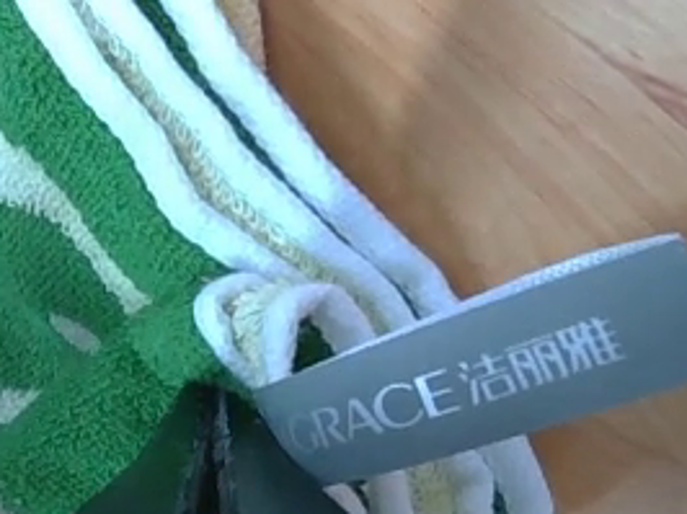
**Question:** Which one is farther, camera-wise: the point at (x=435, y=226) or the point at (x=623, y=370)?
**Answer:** The point at (x=435, y=226)

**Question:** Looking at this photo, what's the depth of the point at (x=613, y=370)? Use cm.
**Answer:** Approx. 10.0 centimetres

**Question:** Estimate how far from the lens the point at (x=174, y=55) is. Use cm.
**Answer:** Approx. 13.2 centimetres

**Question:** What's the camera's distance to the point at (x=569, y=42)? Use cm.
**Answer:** Approx. 10.1 centimetres

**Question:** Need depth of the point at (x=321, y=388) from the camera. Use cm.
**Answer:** Approx. 11.6 centimetres

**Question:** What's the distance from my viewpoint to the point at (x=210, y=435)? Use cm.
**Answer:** Approx. 12.5 centimetres

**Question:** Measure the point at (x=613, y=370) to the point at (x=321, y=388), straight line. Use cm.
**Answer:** Approx. 3.3 centimetres

